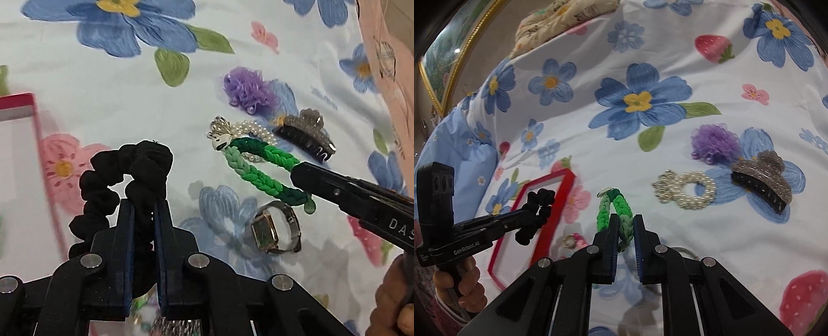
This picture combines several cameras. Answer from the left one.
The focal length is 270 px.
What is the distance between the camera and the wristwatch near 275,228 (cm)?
25.5cm.
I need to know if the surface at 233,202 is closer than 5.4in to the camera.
No.
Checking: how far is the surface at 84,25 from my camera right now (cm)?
Around 29.0cm.
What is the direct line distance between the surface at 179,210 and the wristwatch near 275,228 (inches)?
About 3.7in apart.
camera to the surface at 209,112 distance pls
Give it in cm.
Somewhere near 32.1cm.
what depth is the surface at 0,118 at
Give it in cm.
19.5cm from the camera.
